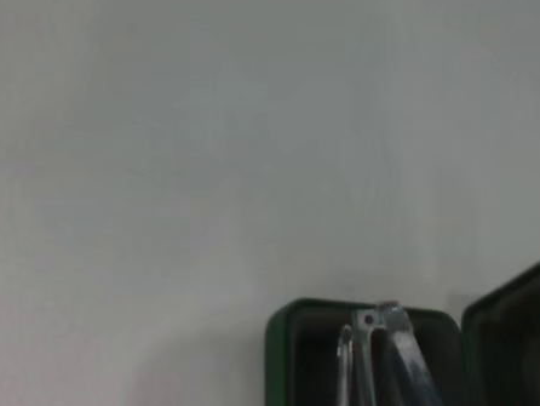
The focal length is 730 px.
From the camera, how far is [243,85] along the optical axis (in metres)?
0.26

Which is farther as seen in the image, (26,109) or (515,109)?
(515,109)

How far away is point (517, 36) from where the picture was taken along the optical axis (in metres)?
0.33

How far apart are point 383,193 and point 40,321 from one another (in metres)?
0.13

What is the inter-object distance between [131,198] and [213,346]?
53 millimetres

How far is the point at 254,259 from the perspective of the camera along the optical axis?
0.787 feet

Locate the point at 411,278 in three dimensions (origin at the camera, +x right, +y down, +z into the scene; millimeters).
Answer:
(50, 27, 260)

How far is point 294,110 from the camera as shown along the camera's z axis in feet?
0.87

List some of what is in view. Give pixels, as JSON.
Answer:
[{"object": "clear glasses", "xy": [384, 398]}]

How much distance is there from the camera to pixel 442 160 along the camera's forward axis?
11.20 inches

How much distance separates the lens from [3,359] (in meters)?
0.20

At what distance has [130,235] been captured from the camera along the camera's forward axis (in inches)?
8.91

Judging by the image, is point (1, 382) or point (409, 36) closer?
point (1, 382)

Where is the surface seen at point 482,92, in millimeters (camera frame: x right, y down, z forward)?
(89, -46, 306)

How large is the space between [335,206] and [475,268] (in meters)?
0.06

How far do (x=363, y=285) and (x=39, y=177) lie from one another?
4.40 inches

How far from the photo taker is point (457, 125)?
0.964 feet
